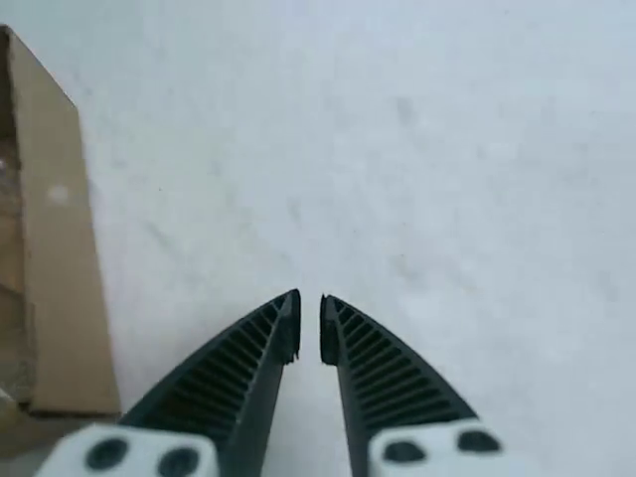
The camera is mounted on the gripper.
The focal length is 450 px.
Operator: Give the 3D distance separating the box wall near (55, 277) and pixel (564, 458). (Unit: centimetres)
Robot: 20.8 cm.
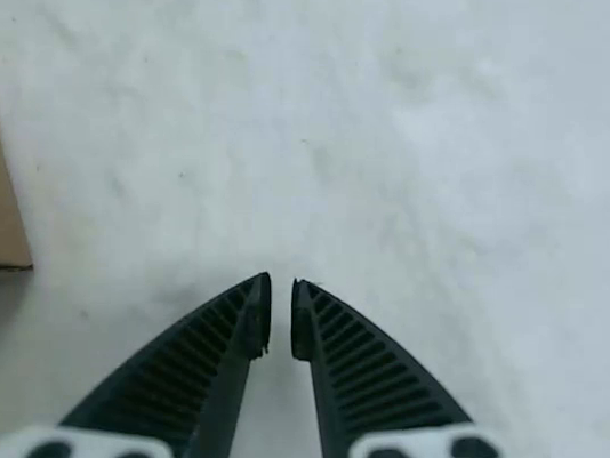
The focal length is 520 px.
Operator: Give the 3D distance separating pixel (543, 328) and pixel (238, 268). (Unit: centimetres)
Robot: 10.5 cm.
